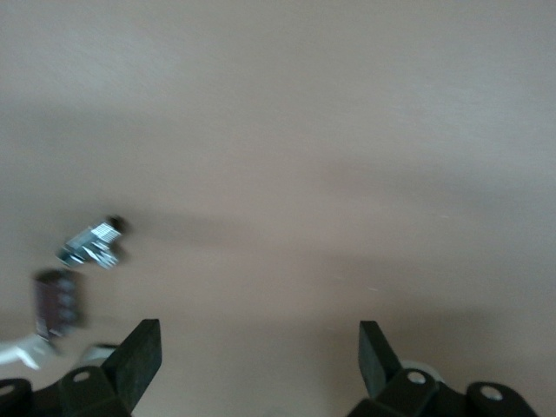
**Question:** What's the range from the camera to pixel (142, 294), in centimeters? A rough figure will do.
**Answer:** 33

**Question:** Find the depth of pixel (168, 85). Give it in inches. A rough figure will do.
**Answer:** 11

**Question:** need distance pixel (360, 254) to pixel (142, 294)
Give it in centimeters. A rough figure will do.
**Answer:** 22

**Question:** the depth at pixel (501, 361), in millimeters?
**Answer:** 354

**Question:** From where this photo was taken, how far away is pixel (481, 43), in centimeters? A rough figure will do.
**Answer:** 27

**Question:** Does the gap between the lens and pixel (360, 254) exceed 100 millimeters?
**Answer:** yes

